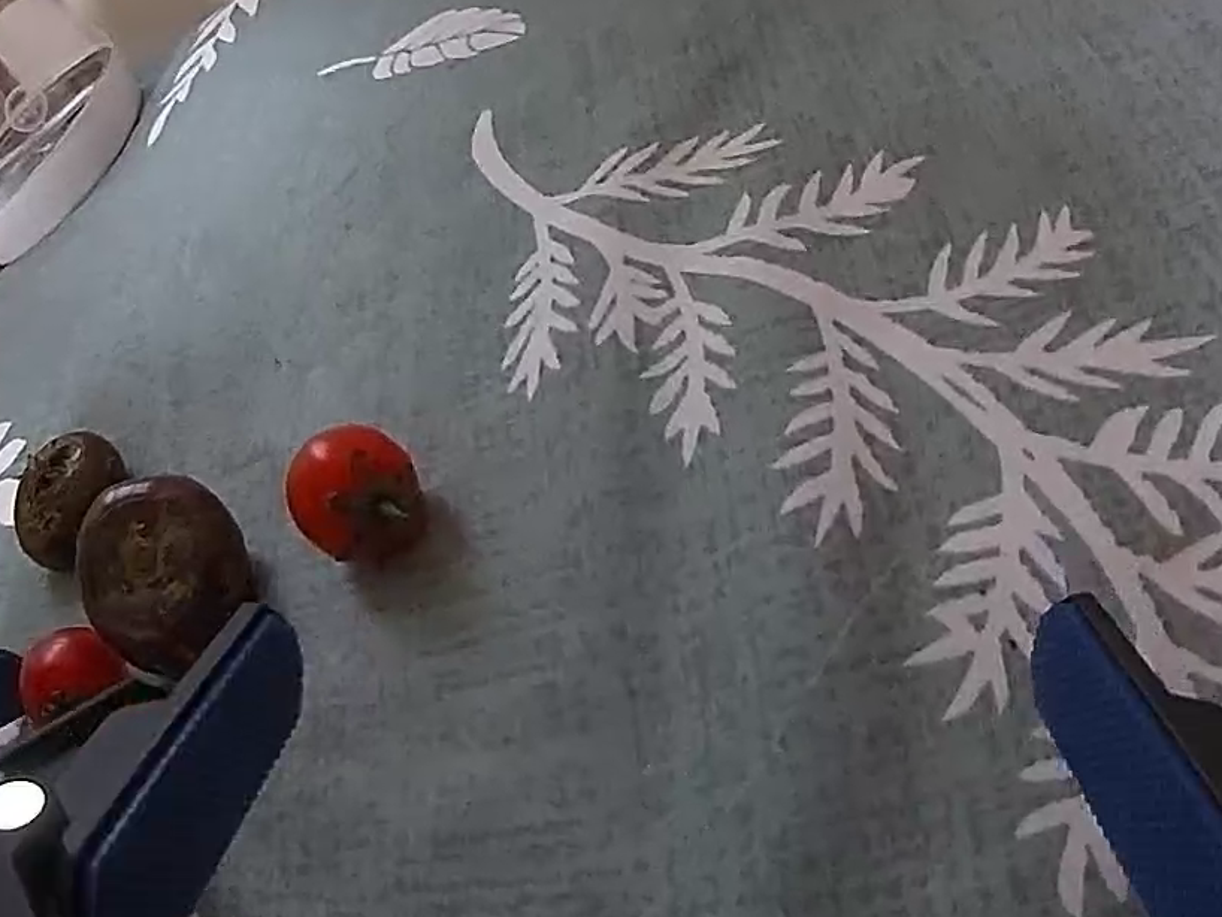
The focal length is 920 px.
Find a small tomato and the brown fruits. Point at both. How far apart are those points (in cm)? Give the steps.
Small tomato: at (354, 490), depth ≈ 16.3 cm
Brown fruits: at (163, 572), depth ≈ 16.9 cm
Offset across the image ≈ 5.2 cm
Depth offset = 16.9 - 16.3 = 0.6 cm
Total distance = √(offset across the image² + depth offset²) = √(5.2² + 0.6²) = 5.2 cm
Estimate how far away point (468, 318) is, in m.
0.212
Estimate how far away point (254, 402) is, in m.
0.226
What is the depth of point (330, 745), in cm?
15.2
